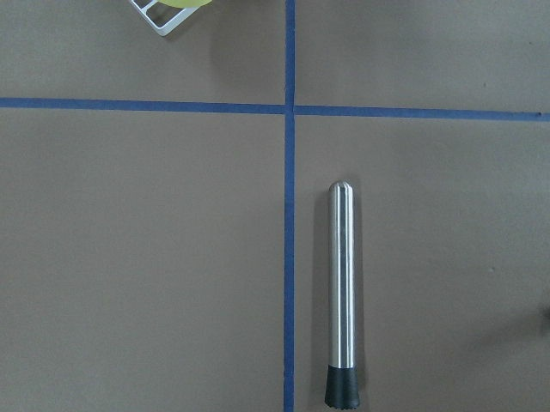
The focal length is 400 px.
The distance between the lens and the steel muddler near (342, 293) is 37.8 cm.
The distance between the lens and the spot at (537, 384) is 39.7 cm.
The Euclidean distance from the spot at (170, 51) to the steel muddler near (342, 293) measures 29.3 cm.
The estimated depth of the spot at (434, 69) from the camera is 41.7 cm.
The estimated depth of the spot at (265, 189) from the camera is 39.6 cm.
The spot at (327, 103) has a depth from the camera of 40.7 cm.
